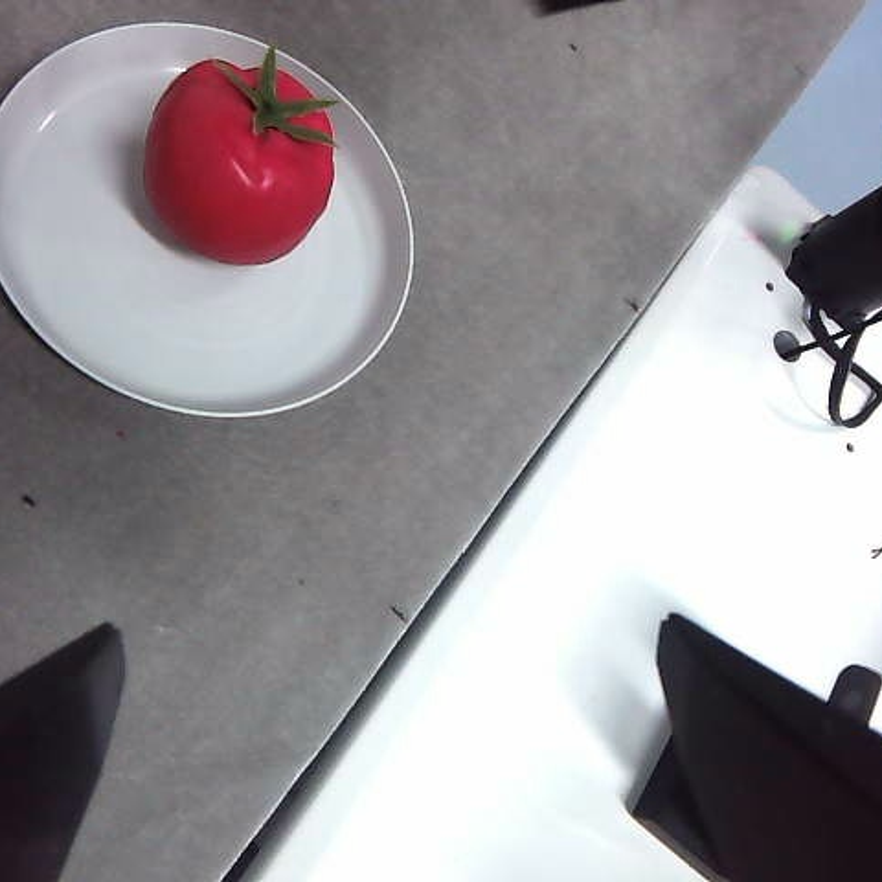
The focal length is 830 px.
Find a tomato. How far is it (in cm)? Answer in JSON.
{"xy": [239, 164], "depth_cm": 32.1}
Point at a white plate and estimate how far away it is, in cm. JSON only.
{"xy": [186, 331], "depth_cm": 36.2}
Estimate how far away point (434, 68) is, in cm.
45.5
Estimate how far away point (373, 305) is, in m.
0.395
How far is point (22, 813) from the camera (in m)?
0.095
